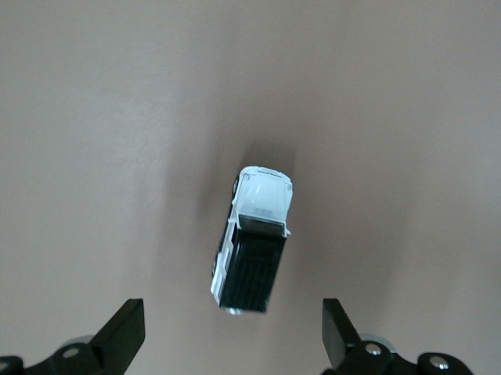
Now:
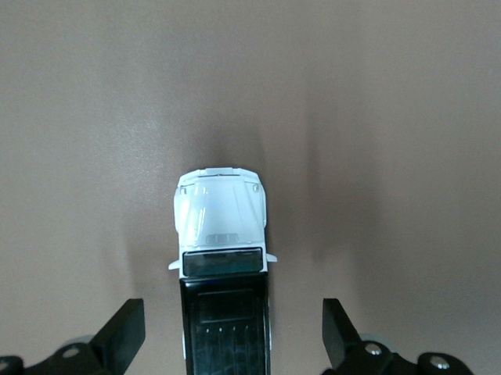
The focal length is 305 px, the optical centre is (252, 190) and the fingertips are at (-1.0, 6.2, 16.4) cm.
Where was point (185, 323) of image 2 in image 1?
[232, 254]
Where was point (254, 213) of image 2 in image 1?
[284, 202]
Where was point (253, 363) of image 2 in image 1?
[263, 288]
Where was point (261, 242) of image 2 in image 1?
[283, 220]
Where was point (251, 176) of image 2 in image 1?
[288, 180]
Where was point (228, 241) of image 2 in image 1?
[266, 214]
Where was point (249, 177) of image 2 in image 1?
[287, 180]
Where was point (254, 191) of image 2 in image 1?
[287, 189]
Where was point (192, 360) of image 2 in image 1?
[229, 276]
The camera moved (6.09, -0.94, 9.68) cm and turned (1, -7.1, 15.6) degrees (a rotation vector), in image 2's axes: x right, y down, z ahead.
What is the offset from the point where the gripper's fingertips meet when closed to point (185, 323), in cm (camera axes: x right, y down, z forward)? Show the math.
Same point in image 1: (232, 254)
Lens distortion: small
With the camera's turn undone = (232, 254) rotated by (-1, 7.1, -15.6) degrees = (288, 258)
Shift in x = 288 - 185 = 103 px
Pixels from centre = 288 - 252 = 36 px
Depth = (focal length * move right - pixels from centre * move ahead) / shift = (305 * 6.09 - 36 * 9.68) / 103 = (1857.45 - 348.48) / 103 = 1508.97 / 103 = 14.7 cm
Right of the camera = (x - centre x) * depth / focal length = (185 - 252) * 14.7 / 305 = -3.2 cm
Down from the camera = (y - centre y) * depth / focal length = (323 - 190) * 14.7 / 305 = 6.4 cm
Offset = (right, down, depth) - fingertips = (-3.2, 6.4, 14.7) - (-1.0, 6.2, 16.4) = (-2.2, 0.2, -1.7) cm
Between the fingers? maybe
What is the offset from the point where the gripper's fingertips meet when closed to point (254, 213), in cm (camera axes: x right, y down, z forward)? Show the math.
Same point in image 1: (284, 202)
Lens distortion: small
With the camera's turn undone = (284, 202) rotated by (-1, 7.1, -15.6) degrees = (325, 193)
Shift in x = 325 - 254 = 71 px
Pixels from centre = 325 - 252 = 73 px
Depth = (focal length * move right - pixels from centre * move ahead) / shift = (305 * 6.09 - 73 * 9.68) / 71 = (1857.45 - 706.64) / 71 = 1150.81 / 71 = 16.2 cm
Right of the camera = (x - centre x) * depth / focal length = (254 - 252) * 16.2 / 305 = 0.1 cm
Down from the camera = (y - centre y) * depth / focal length = (213 - 190) * 16.2 / 305 = 1.2 cm
Offset = (right, down, depth) - fingertips = (0.1, 1.2, 16.2) - (-1.0, 6.2, 16.4) = (1.1, -5.0, -0.2) cm
Between the fingers? no
